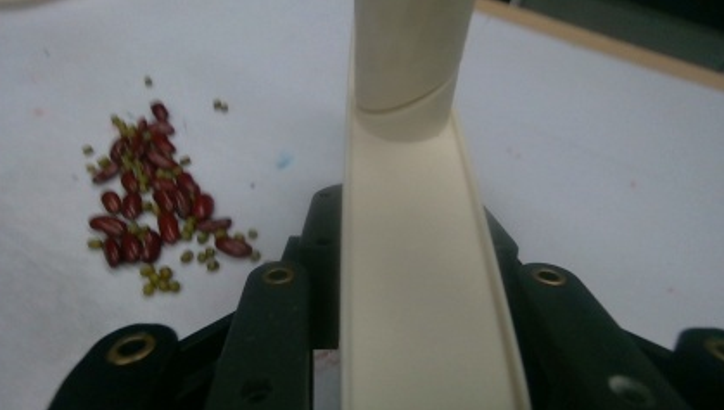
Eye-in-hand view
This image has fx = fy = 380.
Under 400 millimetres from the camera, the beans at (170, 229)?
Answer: yes
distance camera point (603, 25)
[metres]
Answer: I'd estimate 1.387 metres.
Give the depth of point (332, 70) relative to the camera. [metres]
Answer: The camera is 0.267 metres from point (332, 70).
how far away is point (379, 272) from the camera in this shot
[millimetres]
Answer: Roughly 75 millimetres.
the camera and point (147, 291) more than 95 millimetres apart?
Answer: yes
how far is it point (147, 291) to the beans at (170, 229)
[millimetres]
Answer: ~29 millimetres
